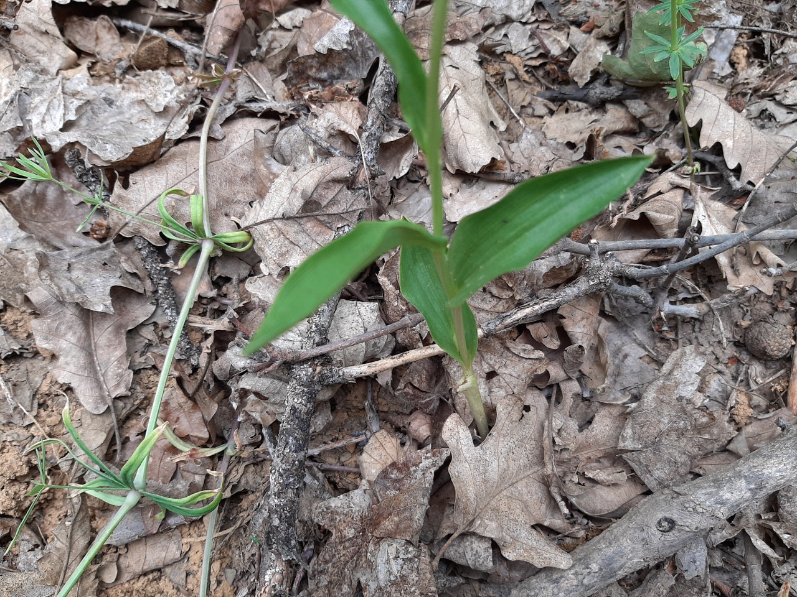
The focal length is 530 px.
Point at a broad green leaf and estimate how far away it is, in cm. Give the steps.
Location: (534, 221)
Edge pixels: (451, 270), (646, 155)
Size in the image = sqrt((646 - 451)**2 + (270 - 155)**2) = 226 px
Actual size ~ 7.2 cm
Distance = focal length * actual size / size in the image = 530 * 7.2 / 226 = 16.9 cm
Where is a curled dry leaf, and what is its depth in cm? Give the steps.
Location: (506, 482)
Edge pixels: (498, 404), (525, 560)
Size in the image = sqrt((525 - 498)**2 + (560 - 404)**2) = 158 px
Actual size ~ 7.5 cm
Distance = focal length * actual size / size in the image = 530 * 7.5 / 158 = 25.2 cm
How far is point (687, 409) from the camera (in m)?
0.257
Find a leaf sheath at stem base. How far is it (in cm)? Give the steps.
Location: (474, 401)
Edge pixels: (466, 371), (485, 437)
Size in the image = sqrt((485 - 466)**2 + (437 - 371)**2) = 69 px
Actual size ~ 3.2 cm
Distance = focal length * actual size / size in the image = 530 * 3.2 / 69 = 24.6 cm
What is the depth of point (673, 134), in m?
0.330
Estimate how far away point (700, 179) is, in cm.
31.4
